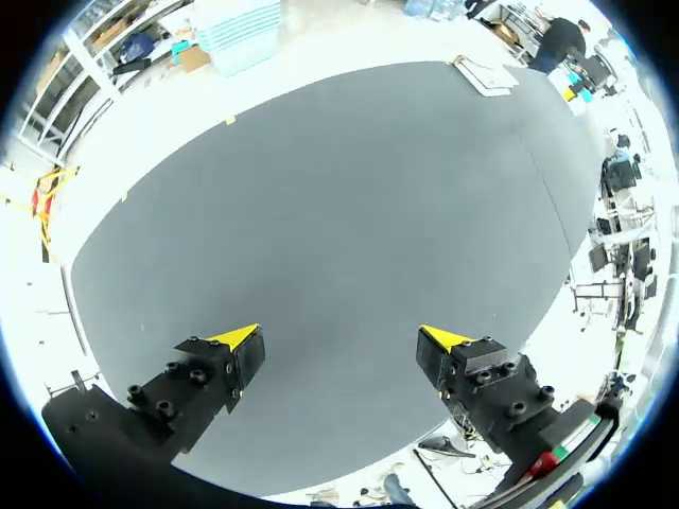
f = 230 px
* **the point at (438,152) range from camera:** 13.9 inches.
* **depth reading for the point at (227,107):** 12.7 inches.
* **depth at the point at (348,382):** 11.6 inches.
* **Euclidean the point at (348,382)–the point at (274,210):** 10.9 inches.
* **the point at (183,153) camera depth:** 12.1 inches.
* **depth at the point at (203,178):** 12.1 inches.
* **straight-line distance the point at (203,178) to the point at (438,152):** 16.2 inches.
